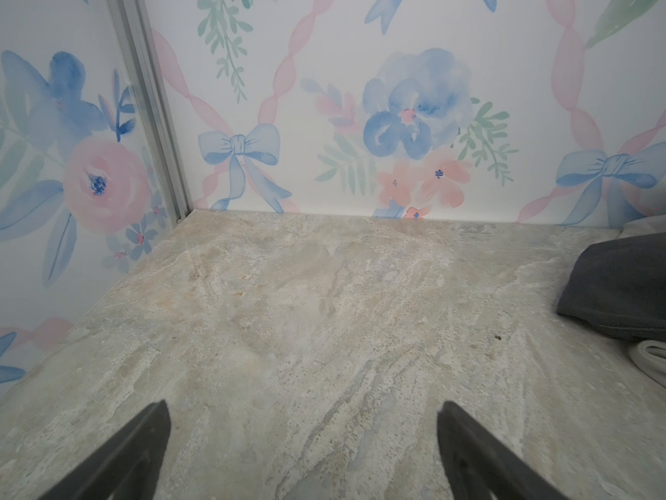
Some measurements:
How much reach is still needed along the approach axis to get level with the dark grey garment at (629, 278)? 6.3 inches
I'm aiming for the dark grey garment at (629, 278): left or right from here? right
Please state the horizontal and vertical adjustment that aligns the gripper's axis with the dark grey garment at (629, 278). right by 12.1 inches / down by 1.8 inches
